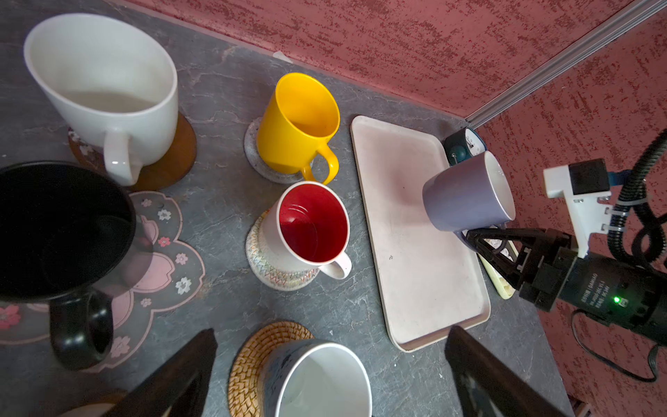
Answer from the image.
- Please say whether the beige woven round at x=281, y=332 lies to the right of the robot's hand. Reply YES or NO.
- NO
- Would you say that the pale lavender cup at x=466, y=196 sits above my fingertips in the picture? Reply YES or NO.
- YES.
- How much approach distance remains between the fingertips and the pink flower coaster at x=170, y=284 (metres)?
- About 0.120 m along the axis.
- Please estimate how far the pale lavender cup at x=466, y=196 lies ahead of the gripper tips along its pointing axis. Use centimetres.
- It's 20.1 cm.
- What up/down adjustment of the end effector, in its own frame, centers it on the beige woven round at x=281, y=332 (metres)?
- The TCP, moving up or down in the gripper's own frame to center on the beige woven round at x=281, y=332, needs to go 0.156 m down.
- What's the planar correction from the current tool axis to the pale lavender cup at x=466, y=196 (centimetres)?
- The alignment correction needed for the pale lavender cup at x=466, y=196 in the gripper's frame is 17.1 cm to the right and 3.1 cm down.
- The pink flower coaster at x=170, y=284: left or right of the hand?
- Should be left.
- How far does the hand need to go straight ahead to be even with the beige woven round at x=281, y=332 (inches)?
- Close to 4.8 in.
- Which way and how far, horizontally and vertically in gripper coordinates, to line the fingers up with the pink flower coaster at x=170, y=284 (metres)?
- Move 0.161 m to the left and 0.084 m down.
